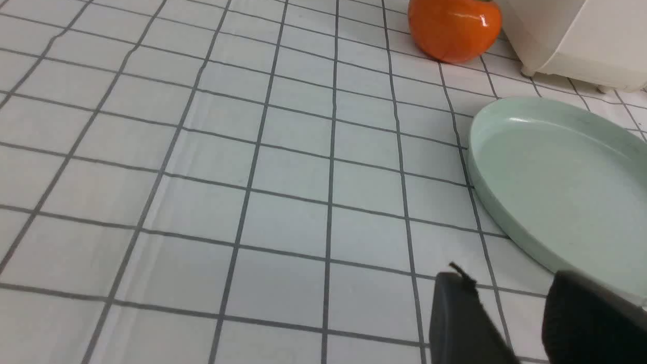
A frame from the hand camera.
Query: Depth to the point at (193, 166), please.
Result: About 26.8 cm
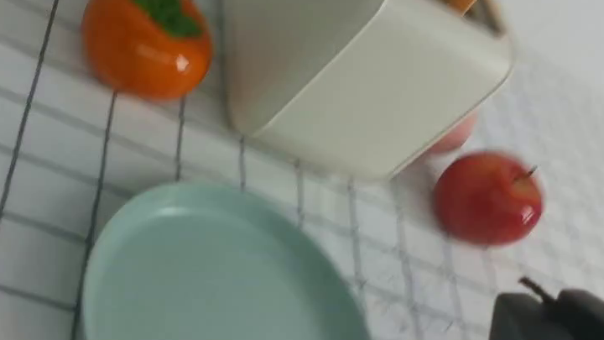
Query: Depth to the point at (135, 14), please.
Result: About 43.7 cm
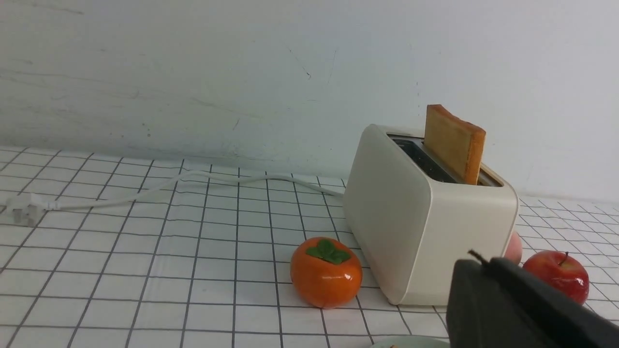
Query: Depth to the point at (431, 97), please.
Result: About 80.5 cm
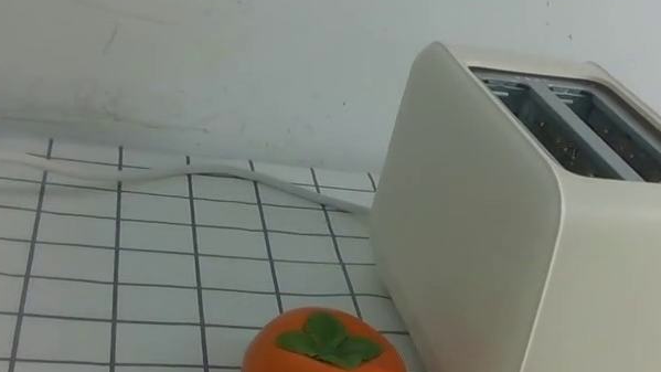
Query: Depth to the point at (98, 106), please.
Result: About 78.9 cm
